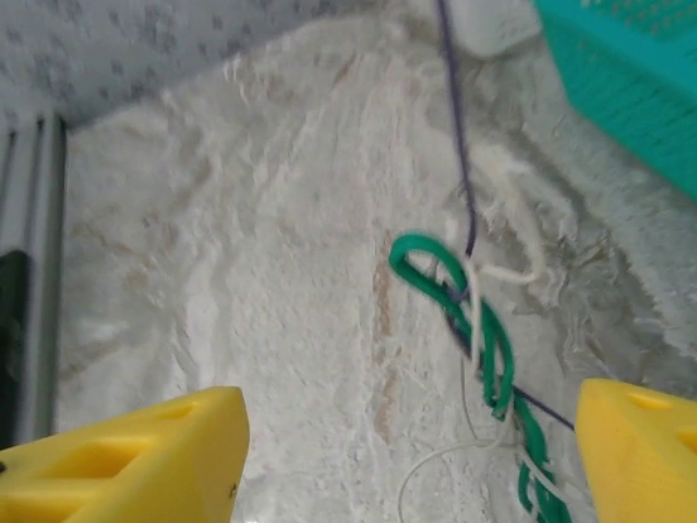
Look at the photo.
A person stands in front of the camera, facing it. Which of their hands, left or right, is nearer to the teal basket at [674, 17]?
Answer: left
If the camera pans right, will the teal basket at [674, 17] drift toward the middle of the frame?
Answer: yes
